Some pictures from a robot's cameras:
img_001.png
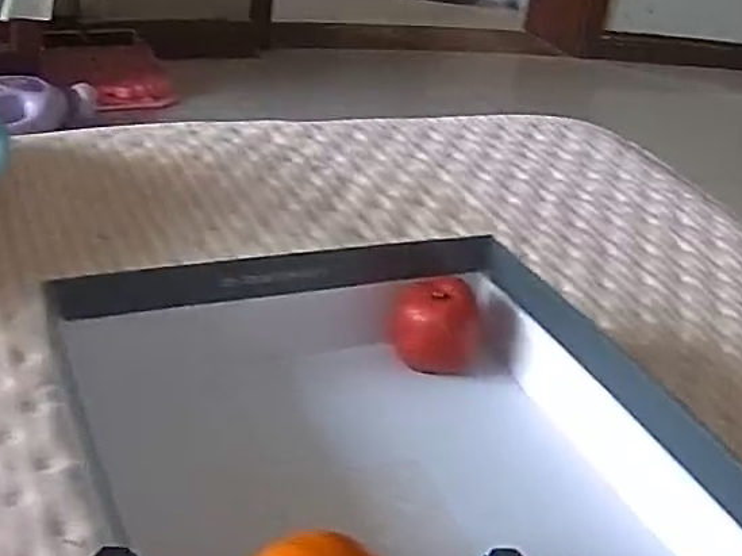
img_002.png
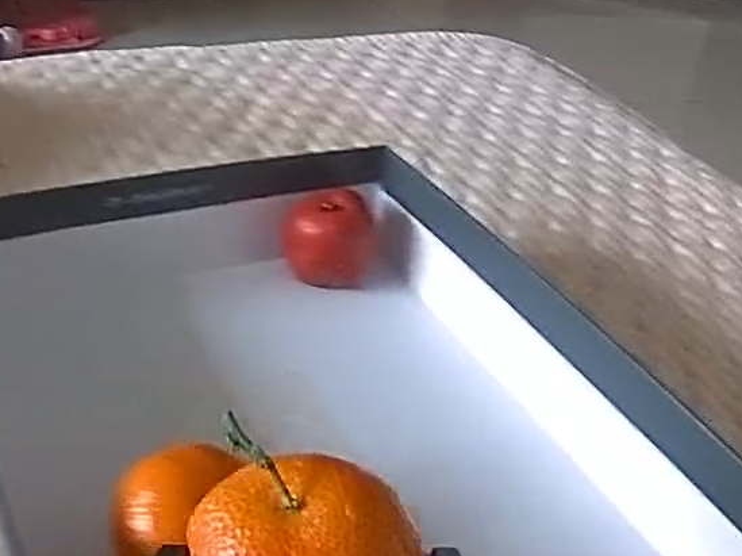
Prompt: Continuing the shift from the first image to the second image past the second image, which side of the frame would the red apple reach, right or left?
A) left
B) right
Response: A) left

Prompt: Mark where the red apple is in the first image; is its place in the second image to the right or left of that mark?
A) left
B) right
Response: A) left

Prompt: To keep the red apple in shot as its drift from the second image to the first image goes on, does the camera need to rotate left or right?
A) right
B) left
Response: A) right

